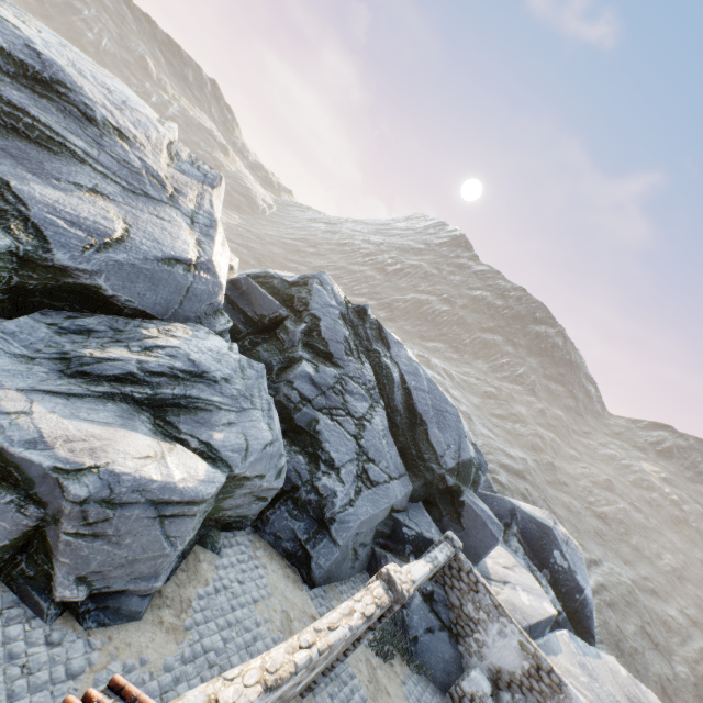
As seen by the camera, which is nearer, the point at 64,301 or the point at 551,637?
the point at 64,301

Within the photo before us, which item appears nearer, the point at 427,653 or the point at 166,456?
the point at 166,456

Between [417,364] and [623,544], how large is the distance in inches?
1930

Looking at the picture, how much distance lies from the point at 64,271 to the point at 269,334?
8698 millimetres

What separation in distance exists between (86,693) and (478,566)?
15.6m

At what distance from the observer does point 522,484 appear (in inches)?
1593

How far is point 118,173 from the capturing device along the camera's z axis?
420 inches

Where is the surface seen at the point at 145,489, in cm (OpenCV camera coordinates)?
(-360, 241, 615)

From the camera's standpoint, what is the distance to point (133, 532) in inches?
240

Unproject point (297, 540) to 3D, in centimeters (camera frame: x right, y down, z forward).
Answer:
(-163, 569, 1055)

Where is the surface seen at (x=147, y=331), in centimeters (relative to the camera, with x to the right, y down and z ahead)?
(-537, -54, 927)

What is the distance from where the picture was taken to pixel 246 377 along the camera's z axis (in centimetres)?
1054

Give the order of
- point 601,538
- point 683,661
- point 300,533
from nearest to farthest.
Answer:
point 300,533, point 683,661, point 601,538

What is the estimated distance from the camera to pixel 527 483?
41.5m

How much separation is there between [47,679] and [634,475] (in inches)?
3374

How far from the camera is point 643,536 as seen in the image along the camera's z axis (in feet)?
163

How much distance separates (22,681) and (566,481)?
61943 mm

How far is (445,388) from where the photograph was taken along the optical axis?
5131 centimetres

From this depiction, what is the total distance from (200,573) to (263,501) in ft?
7.12

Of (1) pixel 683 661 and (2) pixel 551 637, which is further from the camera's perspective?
(1) pixel 683 661

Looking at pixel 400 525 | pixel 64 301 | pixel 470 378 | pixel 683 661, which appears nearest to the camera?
pixel 64 301

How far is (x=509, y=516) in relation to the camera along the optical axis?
20.2 metres

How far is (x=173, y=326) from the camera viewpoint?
1022 centimetres
